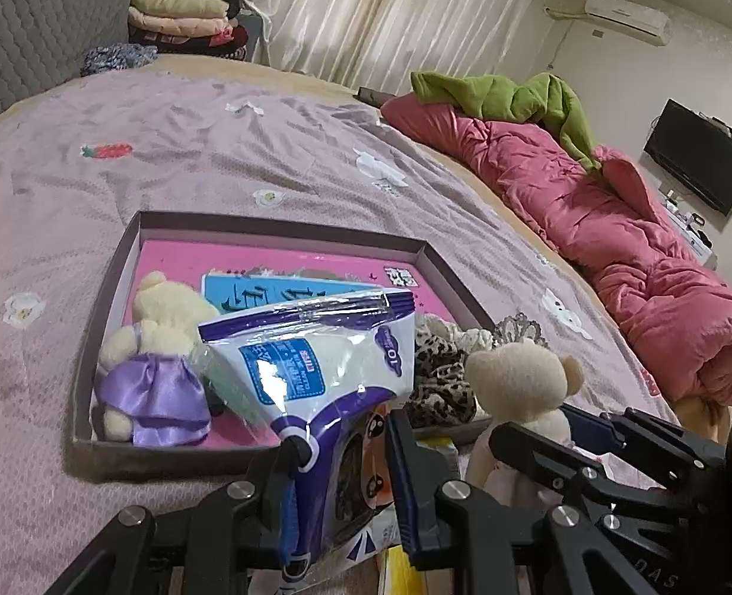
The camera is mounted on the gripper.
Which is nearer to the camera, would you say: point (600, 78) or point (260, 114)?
Point (260, 114).

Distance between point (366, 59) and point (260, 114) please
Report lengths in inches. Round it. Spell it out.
Ninety inches.

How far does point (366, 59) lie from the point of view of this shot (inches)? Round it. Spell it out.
Ninety-three inches.

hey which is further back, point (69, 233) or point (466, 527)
Point (69, 233).

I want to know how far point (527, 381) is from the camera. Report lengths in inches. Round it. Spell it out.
Six inches.

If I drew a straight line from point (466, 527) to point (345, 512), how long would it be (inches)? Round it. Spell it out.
Two inches.

